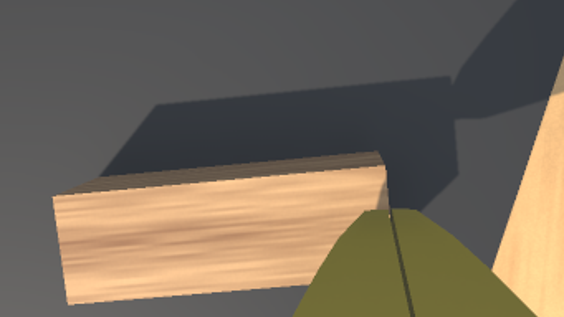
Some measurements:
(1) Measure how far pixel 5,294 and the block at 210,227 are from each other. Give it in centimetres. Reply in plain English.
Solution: Measured point to point, pixel 5,294 and the block at 210,227 are 7.5 centimetres apart.
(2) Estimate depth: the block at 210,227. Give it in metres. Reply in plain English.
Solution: From where the picture was taken, the block at 210,227 is about 0.114 metres away.
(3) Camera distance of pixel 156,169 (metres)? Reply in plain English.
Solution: From where the picture was taken, pixel 156,169 is about 0.135 metres away.
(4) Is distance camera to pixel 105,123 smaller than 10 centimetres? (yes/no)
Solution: no
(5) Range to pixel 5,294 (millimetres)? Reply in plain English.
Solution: In camera coordinates, pixel 5,294 has a depth of 148 millimetres.
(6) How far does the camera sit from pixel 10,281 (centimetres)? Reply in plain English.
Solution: Measured from the camera, pixel 10,281 is 14.7 centimetres away.
